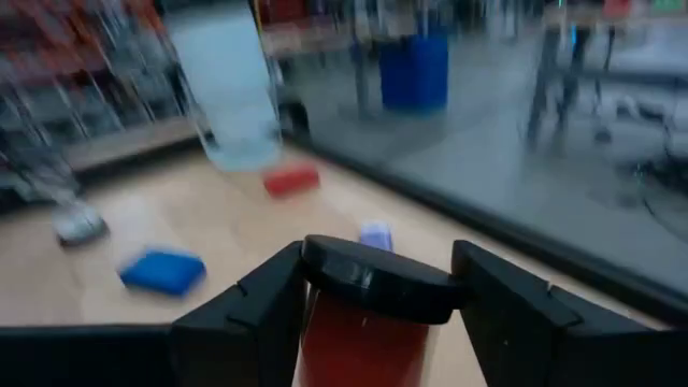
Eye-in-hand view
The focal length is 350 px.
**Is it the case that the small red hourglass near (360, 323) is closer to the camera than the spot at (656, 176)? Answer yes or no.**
yes

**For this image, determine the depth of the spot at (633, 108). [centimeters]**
208.9cm

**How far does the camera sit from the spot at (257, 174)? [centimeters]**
46.7cm

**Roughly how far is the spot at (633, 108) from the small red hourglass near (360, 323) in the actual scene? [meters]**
2.715m

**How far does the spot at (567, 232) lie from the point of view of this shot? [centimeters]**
160.2cm

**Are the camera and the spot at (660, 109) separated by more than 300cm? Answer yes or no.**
no

